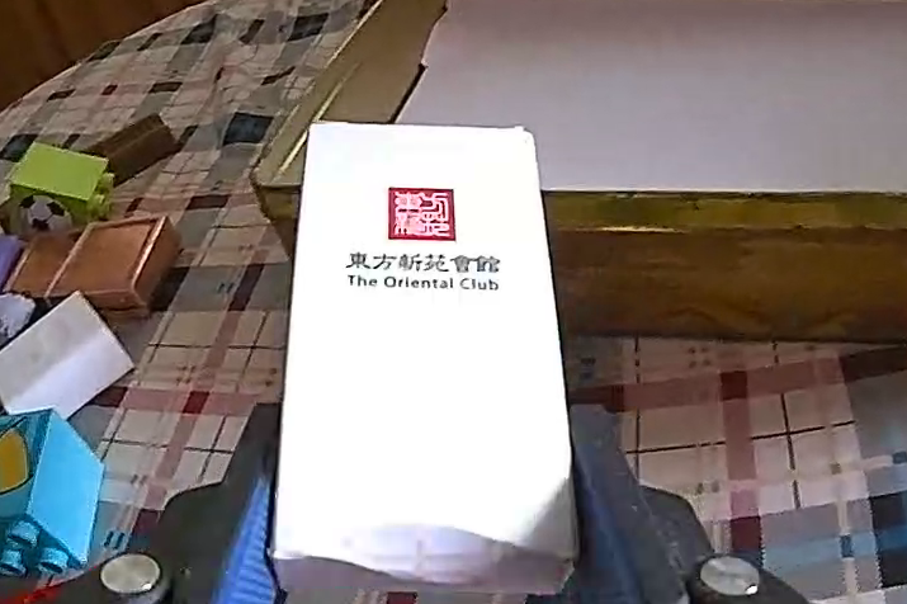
Prompt: Along the camera's depth axis, is the gold tin near (642, 263) closer or farther than the white box near (424, 418)?
A: closer
B: farther
Response: B

Prompt: In the image, is the gold tin near (642, 263) up or down from the blue picture block near (1, 492)?
A: up
B: down
Response: A

Prompt: Moving the gold tin near (642, 263) toward the white box near (424, 418): is that a move to the left or to the right in this view?
A: right
B: left
Response: B

Prompt: For grasp planning: is the width of the white box near (424, 418) more than 0.025 m?
A: Yes
B: No
Response: A

Prompt: The gold tin near (642, 263) stays put; if you carried the blue picture block near (1, 492) there, would you move it right or left across the image?
A: right
B: left
Response: A

Prompt: Okay, so there's the white box near (424, 418). Is the blue picture block near (1, 492) closer to the camera than that, or farther?
A: closer
B: farther
Response: B

